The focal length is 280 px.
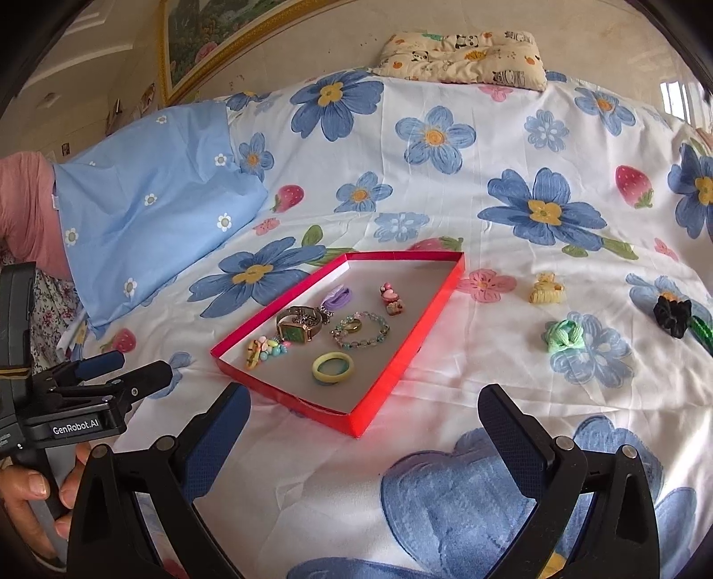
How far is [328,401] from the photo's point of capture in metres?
0.220

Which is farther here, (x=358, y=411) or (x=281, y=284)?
(x=281, y=284)

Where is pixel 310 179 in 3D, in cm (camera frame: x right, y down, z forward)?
(-14.3, -35.1, 69.9)

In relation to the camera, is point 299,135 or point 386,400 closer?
point 386,400

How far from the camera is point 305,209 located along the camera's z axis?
0.695m

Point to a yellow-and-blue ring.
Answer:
(333, 368)

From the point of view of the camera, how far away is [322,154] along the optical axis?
0.647 m

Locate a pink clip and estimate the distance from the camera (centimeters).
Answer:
(392,299), 33.2 centimeters

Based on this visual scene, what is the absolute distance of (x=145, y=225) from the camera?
0.559m

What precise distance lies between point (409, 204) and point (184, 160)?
2.504 ft

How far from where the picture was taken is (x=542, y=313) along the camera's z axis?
259 mm

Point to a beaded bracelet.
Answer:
(361,332)

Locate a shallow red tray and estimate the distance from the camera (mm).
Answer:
(430, 321), 268 mm

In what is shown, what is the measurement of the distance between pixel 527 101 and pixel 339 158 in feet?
1.638

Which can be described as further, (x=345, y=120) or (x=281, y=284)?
(x=345, y=120)

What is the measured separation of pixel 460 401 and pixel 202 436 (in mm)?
177

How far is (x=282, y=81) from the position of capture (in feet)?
2.546

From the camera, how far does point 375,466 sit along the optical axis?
15.1 centimetres

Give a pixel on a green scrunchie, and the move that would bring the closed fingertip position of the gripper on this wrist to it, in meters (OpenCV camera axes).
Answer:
[564,335], offset (0.187, -0.008, 0.074)

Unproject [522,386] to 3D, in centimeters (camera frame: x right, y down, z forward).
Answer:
(13.1, 6.7, 18.9)

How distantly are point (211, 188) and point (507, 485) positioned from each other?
3.000 ft

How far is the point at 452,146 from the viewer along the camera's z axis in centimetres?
52.1

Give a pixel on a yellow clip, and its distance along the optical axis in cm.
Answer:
[546, 288], 26.2 cm
